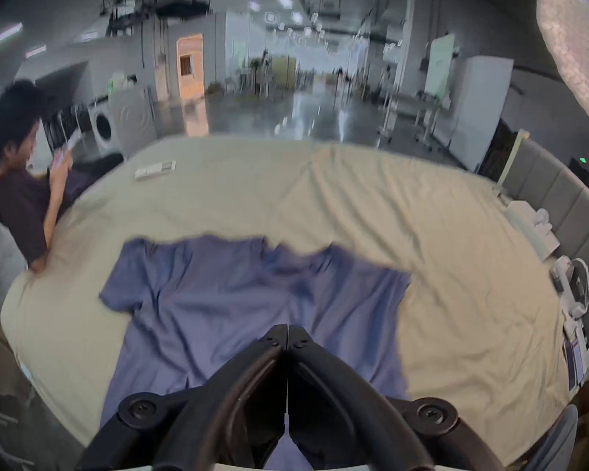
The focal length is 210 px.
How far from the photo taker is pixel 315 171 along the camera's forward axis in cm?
59.0

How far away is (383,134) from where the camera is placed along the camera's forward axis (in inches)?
105.08

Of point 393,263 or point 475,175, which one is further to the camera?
point 475,175

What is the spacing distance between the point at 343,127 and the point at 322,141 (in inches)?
93.91

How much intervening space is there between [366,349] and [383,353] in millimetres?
26

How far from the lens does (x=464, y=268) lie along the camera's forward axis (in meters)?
0.356

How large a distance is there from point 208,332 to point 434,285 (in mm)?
386

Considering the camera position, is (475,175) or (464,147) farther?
(464,147)

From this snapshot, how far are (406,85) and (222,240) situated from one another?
5.993 m

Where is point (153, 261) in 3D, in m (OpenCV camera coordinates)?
(-0.258, 0.047, 0.325)

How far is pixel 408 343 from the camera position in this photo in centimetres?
25.2

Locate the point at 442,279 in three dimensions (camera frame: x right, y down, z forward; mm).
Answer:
(285, 85, 335)

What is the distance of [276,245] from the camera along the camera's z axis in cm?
37.4

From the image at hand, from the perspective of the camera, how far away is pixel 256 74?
15.206 feet

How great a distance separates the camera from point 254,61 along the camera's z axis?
4431mm

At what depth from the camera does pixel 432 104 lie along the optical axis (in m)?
2.382

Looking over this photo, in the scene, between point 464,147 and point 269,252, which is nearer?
point 269,252

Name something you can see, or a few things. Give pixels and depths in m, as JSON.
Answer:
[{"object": "shirt", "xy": [246, 297], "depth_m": 0.297}]
